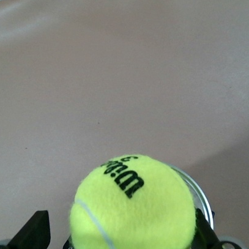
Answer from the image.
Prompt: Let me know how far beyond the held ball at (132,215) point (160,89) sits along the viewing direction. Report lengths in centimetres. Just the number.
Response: 23.8

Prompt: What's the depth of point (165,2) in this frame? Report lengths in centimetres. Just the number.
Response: 35.4

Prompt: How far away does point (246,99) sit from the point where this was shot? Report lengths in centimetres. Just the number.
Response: 32.2

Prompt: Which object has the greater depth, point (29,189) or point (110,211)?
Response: point (29,189)

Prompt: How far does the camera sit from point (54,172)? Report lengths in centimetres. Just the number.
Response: 39.7

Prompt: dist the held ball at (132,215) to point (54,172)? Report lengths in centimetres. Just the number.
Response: 30.8

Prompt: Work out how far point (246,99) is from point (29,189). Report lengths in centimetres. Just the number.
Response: 37.4

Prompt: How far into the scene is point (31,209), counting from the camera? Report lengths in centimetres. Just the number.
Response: 40.9

